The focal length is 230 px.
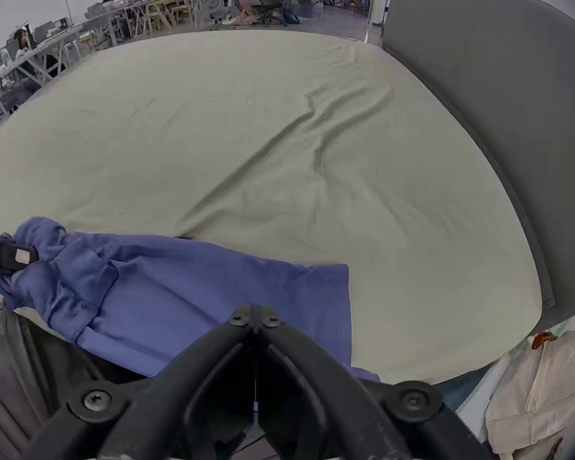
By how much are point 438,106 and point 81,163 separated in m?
1.004

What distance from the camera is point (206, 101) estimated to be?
44.6 cm

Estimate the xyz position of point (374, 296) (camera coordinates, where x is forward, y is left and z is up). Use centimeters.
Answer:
(26.5, -10.9, -8.2)

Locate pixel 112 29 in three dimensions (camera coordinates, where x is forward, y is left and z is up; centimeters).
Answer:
(135.0, 193.5, 228.4)

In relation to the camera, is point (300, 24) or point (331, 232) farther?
point (300, 24)

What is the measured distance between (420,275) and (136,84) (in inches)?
33.43

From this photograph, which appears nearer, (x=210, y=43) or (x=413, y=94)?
(x=413, y=94)

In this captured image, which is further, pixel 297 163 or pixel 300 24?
pixel 300 24

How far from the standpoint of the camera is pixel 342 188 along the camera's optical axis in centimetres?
34.4

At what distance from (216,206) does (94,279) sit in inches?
7.43

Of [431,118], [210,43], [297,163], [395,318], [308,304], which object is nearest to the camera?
[308,304]

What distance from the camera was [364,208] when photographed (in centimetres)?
33.0

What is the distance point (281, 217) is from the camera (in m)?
0.305

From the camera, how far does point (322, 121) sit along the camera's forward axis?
434 mm

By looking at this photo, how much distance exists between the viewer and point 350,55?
2.470 feet

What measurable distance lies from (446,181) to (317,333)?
41.0cm

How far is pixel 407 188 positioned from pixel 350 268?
19.4 centimetres

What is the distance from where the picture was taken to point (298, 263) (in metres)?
0.275

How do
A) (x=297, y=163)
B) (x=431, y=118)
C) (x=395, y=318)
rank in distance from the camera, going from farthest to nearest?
(x=431, y=118) > (x=297, y=163) > (x=395, y=318)

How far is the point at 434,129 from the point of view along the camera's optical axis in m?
0.493

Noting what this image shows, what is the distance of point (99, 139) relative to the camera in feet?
1.170

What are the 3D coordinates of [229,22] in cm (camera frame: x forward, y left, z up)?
(256.8, 82.2, 333.0)

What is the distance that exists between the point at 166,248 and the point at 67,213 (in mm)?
231
